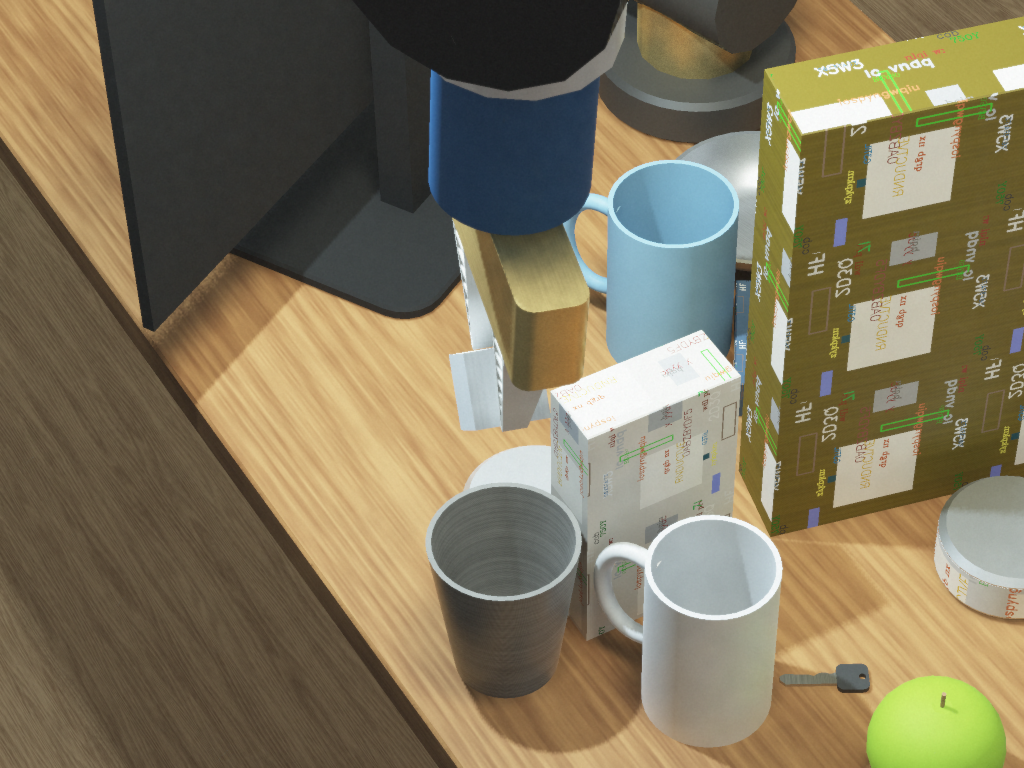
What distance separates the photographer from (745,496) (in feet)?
5.413

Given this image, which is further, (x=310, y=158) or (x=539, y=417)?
(x=310, y=158)

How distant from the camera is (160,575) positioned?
2.839 metres

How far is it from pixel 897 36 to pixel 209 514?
43.32 inches

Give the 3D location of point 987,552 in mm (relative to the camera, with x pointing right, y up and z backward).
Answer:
(268, -95, -1571)

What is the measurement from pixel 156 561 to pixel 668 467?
4.674ft

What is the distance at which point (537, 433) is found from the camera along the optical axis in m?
1.688

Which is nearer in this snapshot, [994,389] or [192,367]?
[994,389]

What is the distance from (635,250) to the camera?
164.6 cm

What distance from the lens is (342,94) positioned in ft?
5.648

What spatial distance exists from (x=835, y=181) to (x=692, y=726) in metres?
0.308

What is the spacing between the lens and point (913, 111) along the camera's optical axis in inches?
55.75

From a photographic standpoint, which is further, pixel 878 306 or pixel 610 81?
pixel 610 81

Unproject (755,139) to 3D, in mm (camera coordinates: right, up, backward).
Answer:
(160, 160, -1827)

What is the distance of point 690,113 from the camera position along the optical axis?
1.847m

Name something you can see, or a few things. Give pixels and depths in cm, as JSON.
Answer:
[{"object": "cup", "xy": [504, 561], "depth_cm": 155.9}, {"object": "box", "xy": [642, 458], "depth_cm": 148.9}]

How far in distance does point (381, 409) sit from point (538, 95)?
70.2 centimetres

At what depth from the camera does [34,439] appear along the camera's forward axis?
2.973 metres
